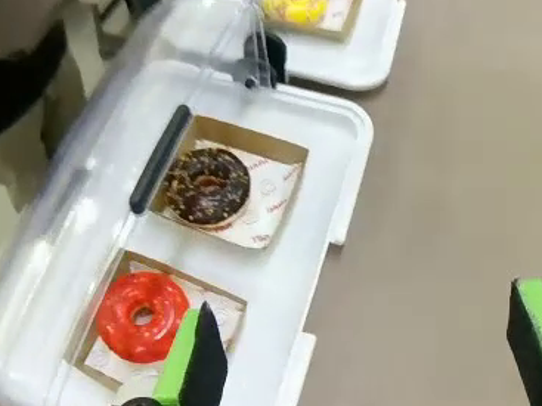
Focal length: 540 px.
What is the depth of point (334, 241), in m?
0.535
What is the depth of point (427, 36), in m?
0.739
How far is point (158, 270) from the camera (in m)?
0.509
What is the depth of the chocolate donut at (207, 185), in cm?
57.9
